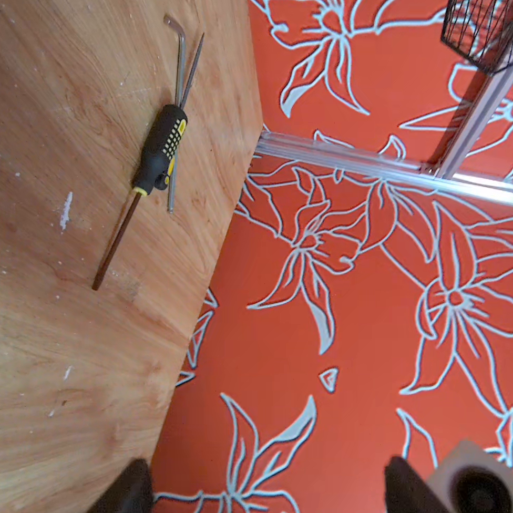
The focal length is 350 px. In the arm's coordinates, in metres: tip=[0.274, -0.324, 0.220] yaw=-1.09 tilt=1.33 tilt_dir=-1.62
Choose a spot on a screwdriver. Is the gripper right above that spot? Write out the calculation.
Screwdriver: pixel (157, 163)
Spot straight below the gripper: left of the image
Error right in the image ≈ 0.233 m
Error up in the image ≈ -0.132 m
Image right, in the arm's axes = (cos(yaw), sin(yaw)) = (cos(-1.09), sin(-1.09)) = (0.462, -0.887)
Image up, in the arm's axes = (-sin(yaw), cos(yaw)) = (0.887, 0.462)
Move = error right × image right + error up × image up = 0.233 × (0.462, -0.887) + (-0.132) × (0.887, 0.462) = (-0.009, -0.268) m
Goal = tip + move = (0.274, -0.324) + (-0.009, -0.268) = (0.265, -0.592) m
Distance to move = √((-0.009)² + (-0.268)²) = 0.268 m
Lined up (within 0.02 m)? 0.268 ≥ 0.02, so no
